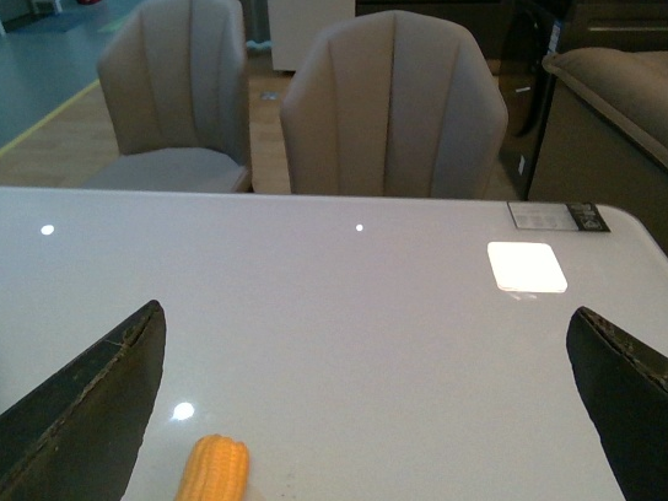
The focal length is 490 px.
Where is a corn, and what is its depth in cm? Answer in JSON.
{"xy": [217, 464], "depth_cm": 37.6}
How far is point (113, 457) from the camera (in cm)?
7.9
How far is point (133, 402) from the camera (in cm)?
8.5
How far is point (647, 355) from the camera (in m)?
0.082
